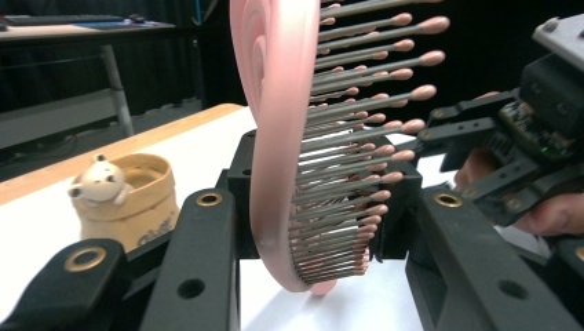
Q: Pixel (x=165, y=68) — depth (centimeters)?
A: Around 224.8 cm
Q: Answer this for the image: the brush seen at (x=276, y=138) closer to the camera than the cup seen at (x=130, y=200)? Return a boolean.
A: True
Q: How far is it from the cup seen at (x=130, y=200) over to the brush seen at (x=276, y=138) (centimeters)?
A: Around 20.1 cm
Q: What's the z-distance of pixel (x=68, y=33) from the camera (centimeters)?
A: Around 94.6 cm
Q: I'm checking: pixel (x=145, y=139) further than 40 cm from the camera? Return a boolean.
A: True
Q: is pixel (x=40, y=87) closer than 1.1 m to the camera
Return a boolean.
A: False
